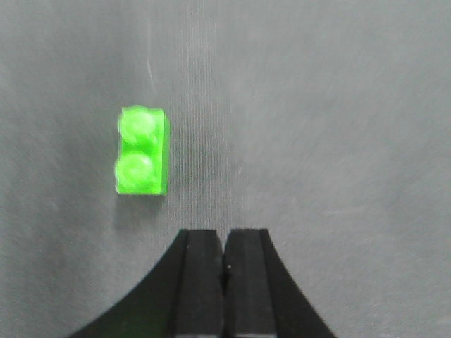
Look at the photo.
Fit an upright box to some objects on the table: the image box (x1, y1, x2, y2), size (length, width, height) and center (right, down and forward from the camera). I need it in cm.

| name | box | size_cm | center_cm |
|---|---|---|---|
| green toy brick | [115, 106, 170, 195] | [6.3, 3.2, 5.0] | [-6.0, -1.2, 26.3] |

